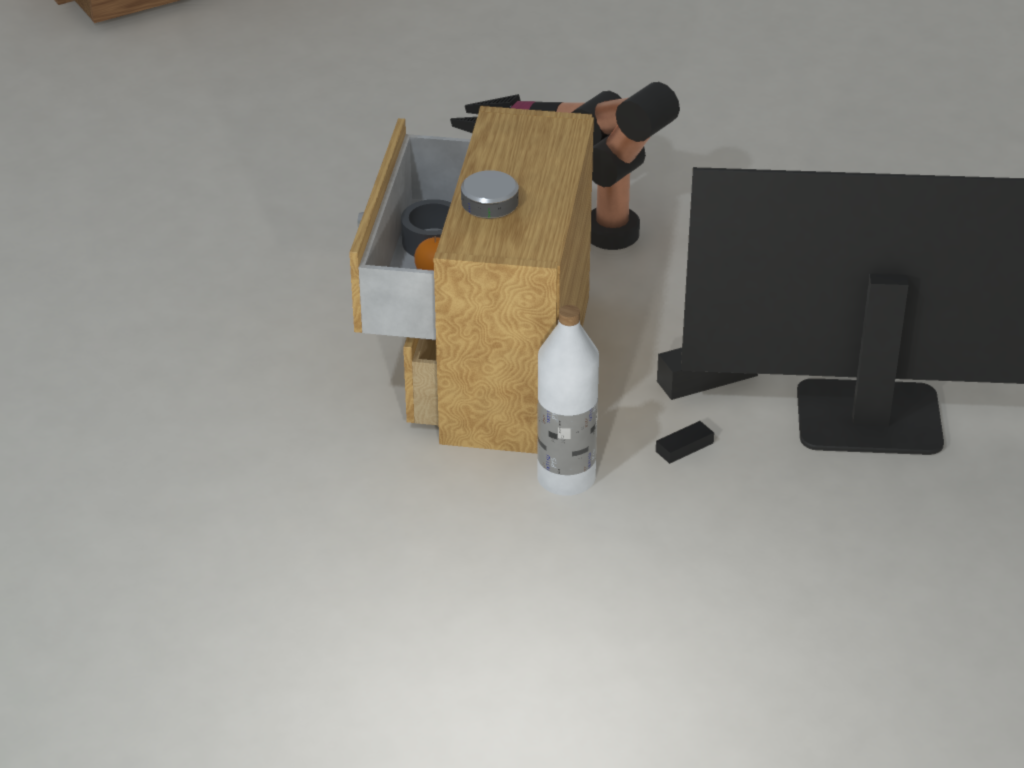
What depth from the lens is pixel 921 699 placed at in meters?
2.89

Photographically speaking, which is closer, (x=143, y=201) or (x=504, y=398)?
(x=504, y=398)

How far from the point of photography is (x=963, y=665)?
2.94 metres

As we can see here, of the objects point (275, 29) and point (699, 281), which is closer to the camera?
point (699, 281)

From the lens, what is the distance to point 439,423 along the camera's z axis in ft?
10.75

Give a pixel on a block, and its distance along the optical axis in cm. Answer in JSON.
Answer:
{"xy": [684, 442], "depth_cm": 327.2}

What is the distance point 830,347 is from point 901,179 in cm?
31.5

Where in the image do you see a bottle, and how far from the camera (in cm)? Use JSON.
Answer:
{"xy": [567, 407], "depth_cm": 310.5}

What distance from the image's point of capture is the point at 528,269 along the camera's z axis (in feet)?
10.08

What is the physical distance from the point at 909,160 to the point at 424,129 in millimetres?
899

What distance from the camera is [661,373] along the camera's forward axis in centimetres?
339.7

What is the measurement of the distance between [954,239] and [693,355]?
0.43 meters

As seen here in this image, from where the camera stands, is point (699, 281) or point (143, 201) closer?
point (699, 281)

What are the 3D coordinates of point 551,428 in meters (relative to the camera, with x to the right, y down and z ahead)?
(0.058, 0.065, 3.139)

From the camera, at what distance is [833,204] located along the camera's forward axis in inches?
122.19

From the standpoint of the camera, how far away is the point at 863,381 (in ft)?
10.72

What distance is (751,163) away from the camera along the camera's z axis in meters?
3.92

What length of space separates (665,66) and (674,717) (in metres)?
1.71

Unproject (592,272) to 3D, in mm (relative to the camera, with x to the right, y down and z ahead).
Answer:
(137, -190, 3658)
